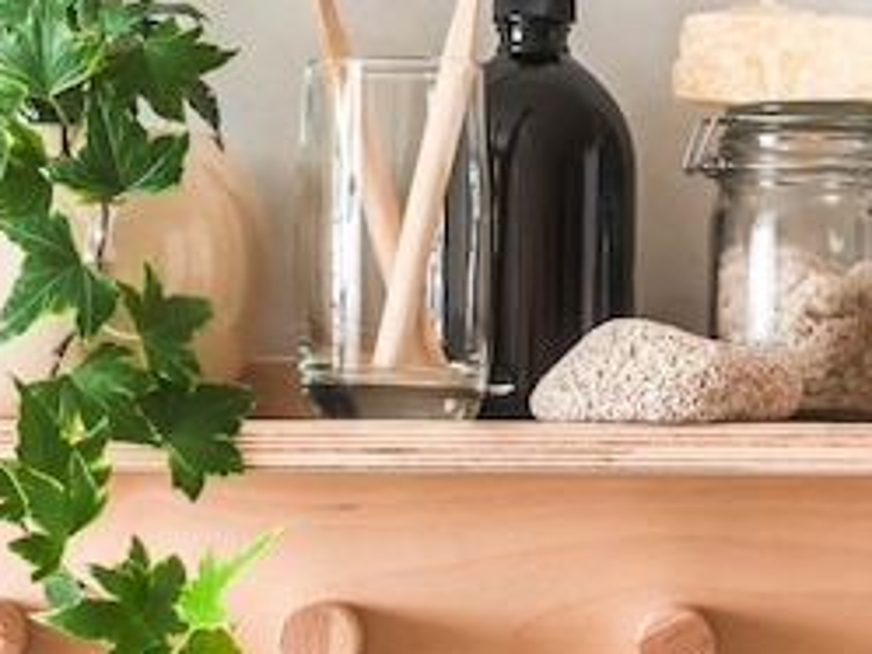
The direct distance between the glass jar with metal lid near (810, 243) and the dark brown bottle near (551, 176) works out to 0.10 metres.
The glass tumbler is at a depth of 1.28 metres.
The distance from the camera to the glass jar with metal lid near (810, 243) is 1.30 metres.
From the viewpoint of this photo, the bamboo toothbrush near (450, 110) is 1.27 metres away.
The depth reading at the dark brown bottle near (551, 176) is 1.30 metres.
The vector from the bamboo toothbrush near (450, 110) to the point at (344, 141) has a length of 0.04 metres.
